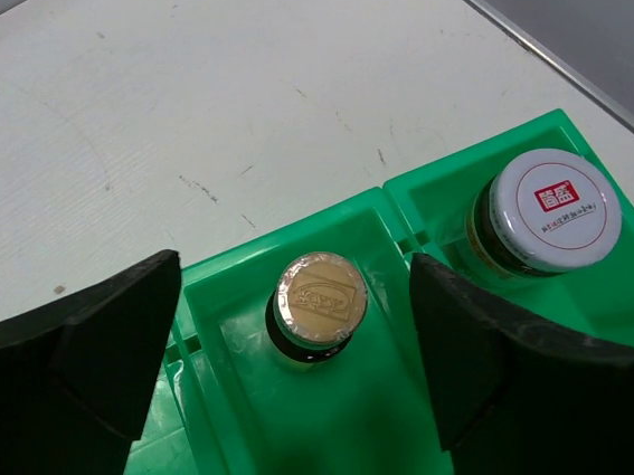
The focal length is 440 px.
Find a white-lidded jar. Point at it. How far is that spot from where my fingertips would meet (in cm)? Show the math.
Where the fingertips would meet: pixel (293, 260), depth ≈ 14.9 cm
White-lidded jar: pixel (545, 220), depth ≈ 20.5 cm
Forward = object depth − fingertip depth = 20.5 − 14.9 = 5.6 cm
Right of the fingertips ≈ 11.6 cm
Down from the fingertips ≈ -1.2 cm
Distance = √(forward² + right² + down²) = √(5.6² + 11.6² + (-1.2)²) = 12.9 cm
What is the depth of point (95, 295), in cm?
10.1
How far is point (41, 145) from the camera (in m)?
0.309
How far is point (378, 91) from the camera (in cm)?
34.1
